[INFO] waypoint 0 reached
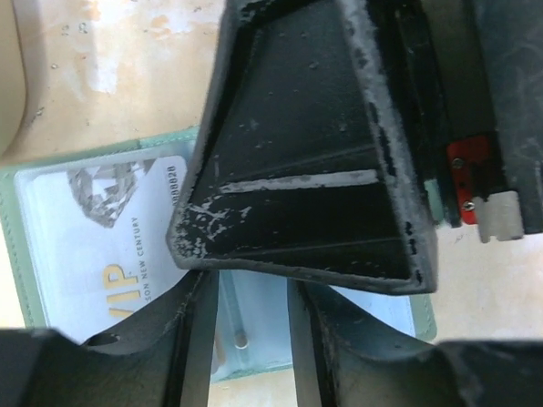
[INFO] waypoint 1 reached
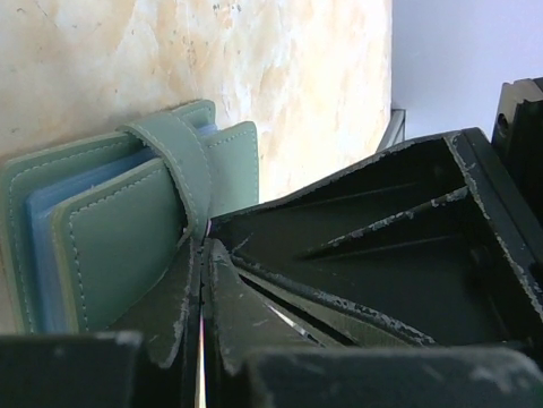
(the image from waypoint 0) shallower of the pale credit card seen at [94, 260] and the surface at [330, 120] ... The surface at [330, 120].
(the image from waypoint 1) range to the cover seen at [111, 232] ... 12.0 centimeters.
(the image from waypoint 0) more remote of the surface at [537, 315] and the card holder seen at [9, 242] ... The surface at [537, 315].
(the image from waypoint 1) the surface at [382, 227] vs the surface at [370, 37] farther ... The surface at [370, 37].
